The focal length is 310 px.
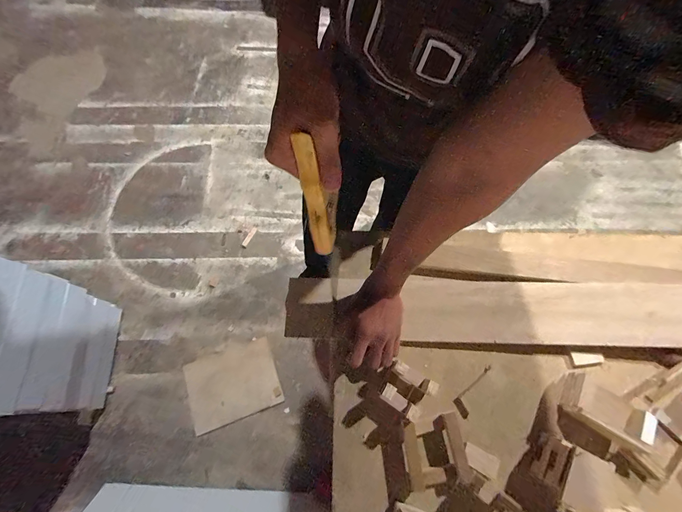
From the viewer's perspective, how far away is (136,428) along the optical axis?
1.122m

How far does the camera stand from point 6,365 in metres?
0.773

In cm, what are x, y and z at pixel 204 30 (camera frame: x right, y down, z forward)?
(-76.7, -126.8, 173.3)

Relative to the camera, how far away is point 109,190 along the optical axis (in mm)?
1429

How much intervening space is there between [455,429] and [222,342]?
38.72 inches

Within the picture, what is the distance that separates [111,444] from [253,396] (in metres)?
0.513

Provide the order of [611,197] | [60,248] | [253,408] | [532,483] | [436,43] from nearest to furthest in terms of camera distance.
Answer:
1. [436,43]
2. [532,483]
3. [253,408]
4. [60,248]
5. [611,197]

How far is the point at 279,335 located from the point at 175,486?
586 mm

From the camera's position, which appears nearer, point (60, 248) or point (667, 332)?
point (667, 332)

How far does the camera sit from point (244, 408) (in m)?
1.132

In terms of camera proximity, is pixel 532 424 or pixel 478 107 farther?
pixel 532 424

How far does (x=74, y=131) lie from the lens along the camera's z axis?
1501mm

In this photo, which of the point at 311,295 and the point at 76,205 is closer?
the point at 311,295

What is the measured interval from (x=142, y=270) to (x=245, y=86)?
3.509 ft

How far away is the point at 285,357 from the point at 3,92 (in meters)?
2.113

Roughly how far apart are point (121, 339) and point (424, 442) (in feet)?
4.026

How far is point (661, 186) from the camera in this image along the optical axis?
4.768ft

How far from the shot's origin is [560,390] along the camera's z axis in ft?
1.567

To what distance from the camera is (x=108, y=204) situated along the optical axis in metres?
1.414

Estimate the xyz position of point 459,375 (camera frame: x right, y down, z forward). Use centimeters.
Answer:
(19.0, 19.2, 49.4)

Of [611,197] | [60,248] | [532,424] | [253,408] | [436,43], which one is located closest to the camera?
[436,43]

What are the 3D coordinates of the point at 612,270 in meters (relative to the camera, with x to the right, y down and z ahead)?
(0.472, 0.026, 0.537)

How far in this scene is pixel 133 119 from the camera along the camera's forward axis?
155.1cm
